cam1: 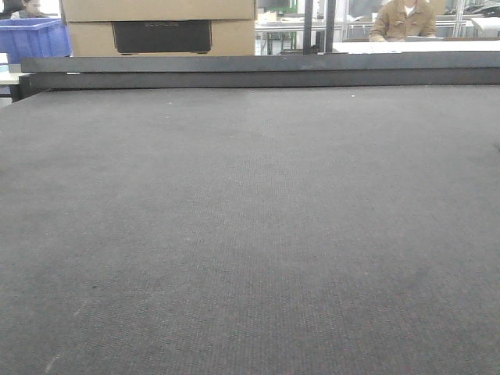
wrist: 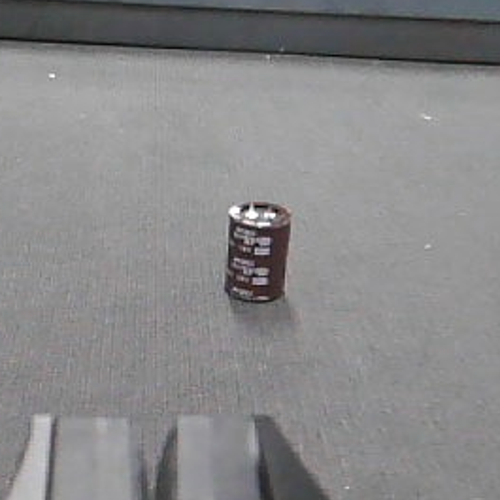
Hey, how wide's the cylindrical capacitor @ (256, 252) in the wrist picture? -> 1.1 inches
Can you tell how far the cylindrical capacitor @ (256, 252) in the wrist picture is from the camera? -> 17.5 inches
